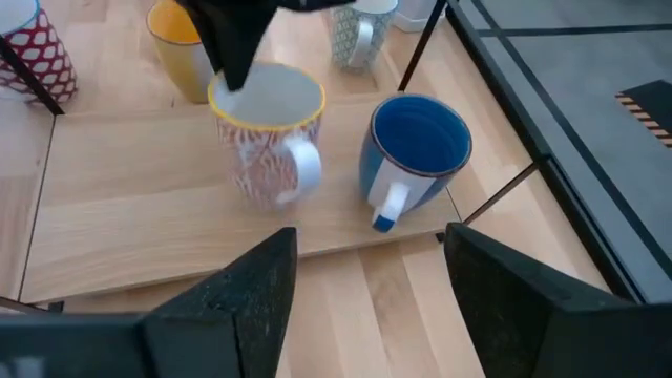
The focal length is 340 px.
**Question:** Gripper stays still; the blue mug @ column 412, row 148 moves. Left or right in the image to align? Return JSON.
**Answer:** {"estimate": "left"}

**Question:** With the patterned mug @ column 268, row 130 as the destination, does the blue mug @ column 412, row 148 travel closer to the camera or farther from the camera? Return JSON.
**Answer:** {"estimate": "closer"}

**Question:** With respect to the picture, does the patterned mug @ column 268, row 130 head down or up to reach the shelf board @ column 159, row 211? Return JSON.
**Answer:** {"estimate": "down"}

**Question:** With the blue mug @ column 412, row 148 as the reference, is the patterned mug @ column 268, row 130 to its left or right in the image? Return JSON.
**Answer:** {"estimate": "left"}

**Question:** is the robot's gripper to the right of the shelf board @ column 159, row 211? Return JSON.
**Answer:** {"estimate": true}

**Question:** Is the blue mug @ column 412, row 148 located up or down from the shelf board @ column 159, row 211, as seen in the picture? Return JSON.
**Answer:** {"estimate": "up"}

